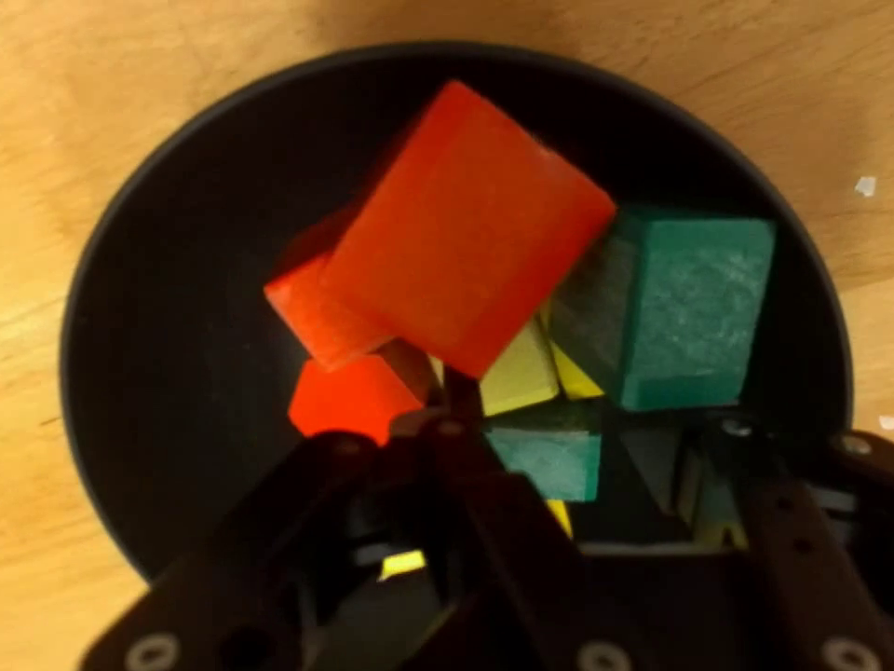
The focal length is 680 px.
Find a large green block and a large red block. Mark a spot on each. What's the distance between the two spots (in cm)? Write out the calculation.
Large green block: at (656, 301), depth ≈ 12.6 cm
Large red block: at (479, 220), depth ≈ 12.4 cm
Difference across the image ≈ 3.6 cm
Depth difference = 12.6 - 12.4 = 0.2 cm
Straight-line distance = √(difference across the image² + depth difference²) = √(3.6² + 0.2²) = 3.6 cm
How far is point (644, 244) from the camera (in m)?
0.121
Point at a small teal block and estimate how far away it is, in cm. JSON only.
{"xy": [545, 436], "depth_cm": 16.6}
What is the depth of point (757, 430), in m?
0.126
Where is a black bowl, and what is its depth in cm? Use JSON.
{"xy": [181, 362], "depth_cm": 19.0}
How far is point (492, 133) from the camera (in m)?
0.117
